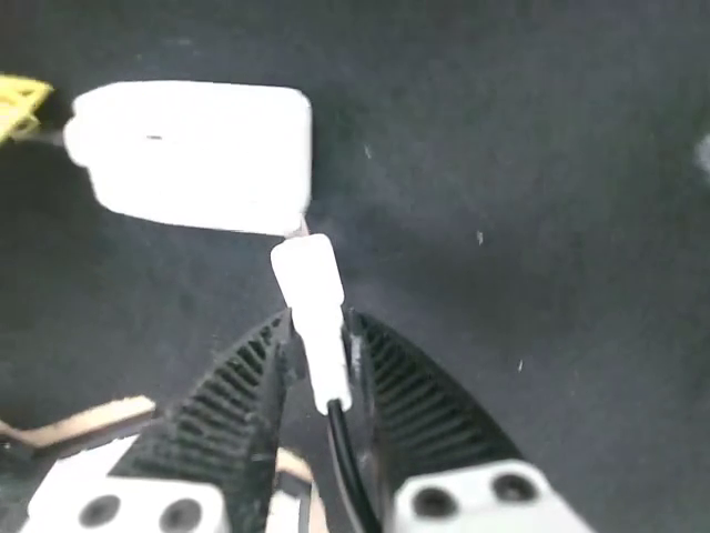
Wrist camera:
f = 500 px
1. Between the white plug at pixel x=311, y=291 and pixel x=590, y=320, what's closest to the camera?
The white plug at pixel x=311, y=291, it seems.
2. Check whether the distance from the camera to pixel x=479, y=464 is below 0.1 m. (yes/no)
yes
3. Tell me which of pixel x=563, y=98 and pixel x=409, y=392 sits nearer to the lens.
Pixel x=409, y=392 is closer to the camera.
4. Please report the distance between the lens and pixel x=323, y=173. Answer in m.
Somewhere near 0.132 m.
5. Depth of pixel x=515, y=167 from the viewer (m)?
I'd estimate 0.128 m.
